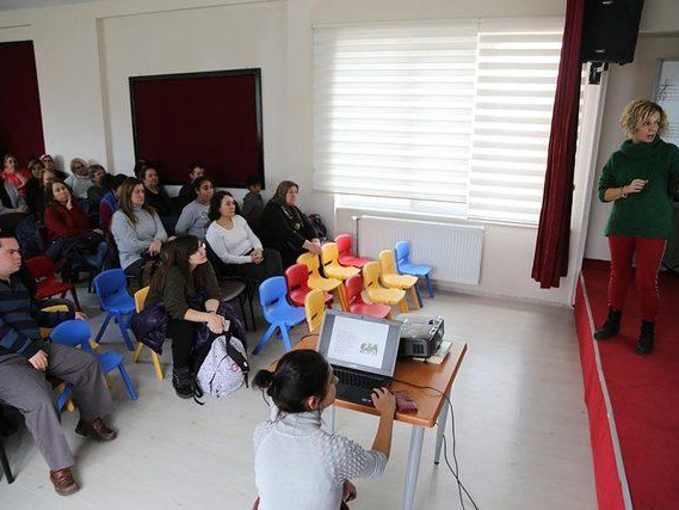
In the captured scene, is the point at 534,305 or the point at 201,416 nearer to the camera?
the point at 201,416

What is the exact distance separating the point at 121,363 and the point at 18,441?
68 centimetres

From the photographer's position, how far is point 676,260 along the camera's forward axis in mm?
4793

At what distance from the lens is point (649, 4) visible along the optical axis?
4.00 metres

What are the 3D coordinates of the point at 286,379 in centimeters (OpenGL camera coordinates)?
(-16, -38, -155)

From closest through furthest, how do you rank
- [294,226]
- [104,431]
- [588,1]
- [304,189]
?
[104,431]
[588,1]
[294,226]
[304,189]

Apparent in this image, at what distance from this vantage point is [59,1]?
6.83 m

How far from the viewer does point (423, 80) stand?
527cm

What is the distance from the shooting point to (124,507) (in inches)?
97.7

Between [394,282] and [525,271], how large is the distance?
1501 mm

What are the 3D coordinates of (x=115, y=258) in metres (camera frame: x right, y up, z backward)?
(-2.20, -0.03, -5.03)

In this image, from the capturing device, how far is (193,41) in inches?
254

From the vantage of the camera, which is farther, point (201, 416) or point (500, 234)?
point (500, 234)

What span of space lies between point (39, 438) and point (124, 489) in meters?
0.49

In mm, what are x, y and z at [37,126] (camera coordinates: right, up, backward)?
(-4592, 1961, -7791)

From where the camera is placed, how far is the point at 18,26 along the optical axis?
7431 millimetres

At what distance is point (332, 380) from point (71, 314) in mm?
2349

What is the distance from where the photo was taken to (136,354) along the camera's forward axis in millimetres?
3863

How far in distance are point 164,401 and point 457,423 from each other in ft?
6.24

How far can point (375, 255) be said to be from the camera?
19.2 ft

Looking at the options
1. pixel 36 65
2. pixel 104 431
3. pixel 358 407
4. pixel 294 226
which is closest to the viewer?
pixel 358 407

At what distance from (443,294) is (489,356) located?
59.8 inches
